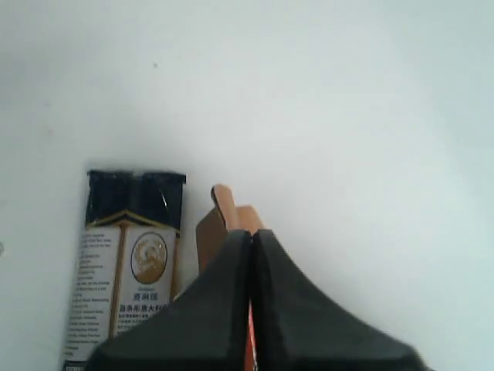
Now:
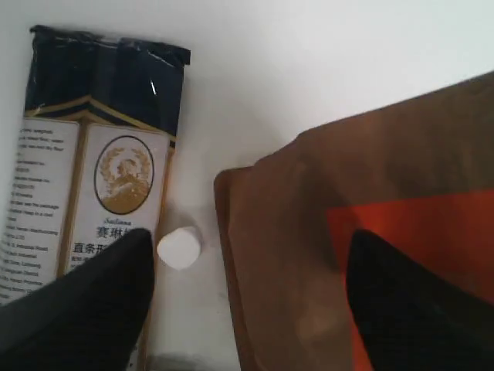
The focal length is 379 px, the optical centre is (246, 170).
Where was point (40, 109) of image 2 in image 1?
[96, 221]
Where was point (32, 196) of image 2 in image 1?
[92, 278]
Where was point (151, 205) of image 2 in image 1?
[166, 275]
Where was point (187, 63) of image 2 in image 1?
[184, 183]
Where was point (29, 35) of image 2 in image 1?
[86, 177]
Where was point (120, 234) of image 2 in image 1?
[148, 297]
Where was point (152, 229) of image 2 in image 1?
[167, 291]
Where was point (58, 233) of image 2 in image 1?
[109, 300]
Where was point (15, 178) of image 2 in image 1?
[80, 267]
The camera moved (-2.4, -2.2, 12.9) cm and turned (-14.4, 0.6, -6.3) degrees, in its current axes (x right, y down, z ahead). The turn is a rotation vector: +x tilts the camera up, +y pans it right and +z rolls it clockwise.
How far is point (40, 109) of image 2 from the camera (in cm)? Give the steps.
In image 1: (96, 221)
Lens distortion: small
With the camera's turn undone = (96, 221) rotated by (14.4, -0.6, 6.3) degrees = (91, 108)
Disparity in x = 91 − 40 = 51 px
Pixels from centre = 91 − 246 = -155 px
Depth = (focal length × move right − pixels from centre × move ahead) ÷ disparity = (379 × (-2.4) − (-155) × 12.9) ÷ 51 = (-909.6 − (-1999.5)) ÷ 51 = 1089.9 ÷ 51 = 21.4 cm
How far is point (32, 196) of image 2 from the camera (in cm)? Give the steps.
In image 1: (92, 278)
Lens distortion: small
With the camera's turn undone = (92, 278) rotated by (14.4, -0.6, 6.3) degrees = (87, 163)
Disparity in x = 87 − 32 = 55 px
Pixels from centre = 87 − 246 = -159 px
Depth = (focal length × move right − pixels from centre × move ahead) ÷ disparity = (379 × (-2.4) − (-159) × 12.9) ÷ 55 = (-909.6 − (-2051.1)) ÷ 55 = 1141.5 ÷ 55 = 20.8 cm
